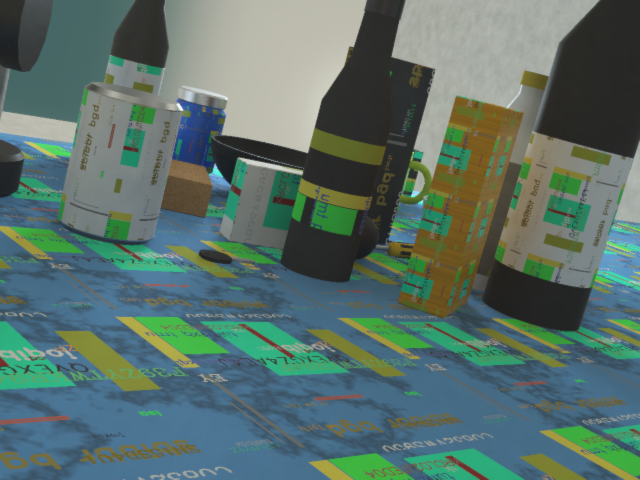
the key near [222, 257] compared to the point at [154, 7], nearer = The key near [222, 257].
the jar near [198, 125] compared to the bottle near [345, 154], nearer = The bottle.
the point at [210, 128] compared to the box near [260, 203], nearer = The box near [260, 203].
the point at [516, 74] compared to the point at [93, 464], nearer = The point at [93, 464].
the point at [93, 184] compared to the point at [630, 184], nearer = The point at [93, 184].
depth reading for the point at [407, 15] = 5610 millimetres.
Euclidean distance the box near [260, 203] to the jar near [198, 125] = 307 millimetres.
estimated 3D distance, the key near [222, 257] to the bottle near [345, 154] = 125 millimetres.
